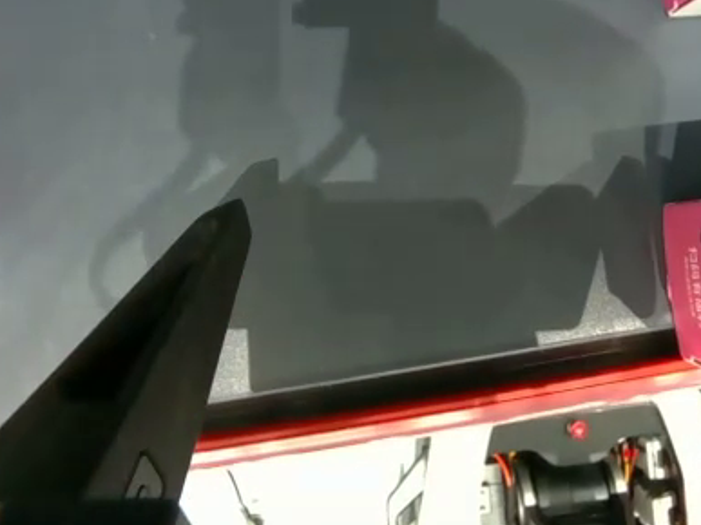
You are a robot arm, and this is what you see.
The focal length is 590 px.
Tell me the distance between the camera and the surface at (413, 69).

0.156 m

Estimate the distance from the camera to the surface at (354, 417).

0.162 m

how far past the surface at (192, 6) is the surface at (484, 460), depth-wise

0.694 m

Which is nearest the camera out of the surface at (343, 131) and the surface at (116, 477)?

The surface at (116, 477)

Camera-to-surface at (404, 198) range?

0.157 m

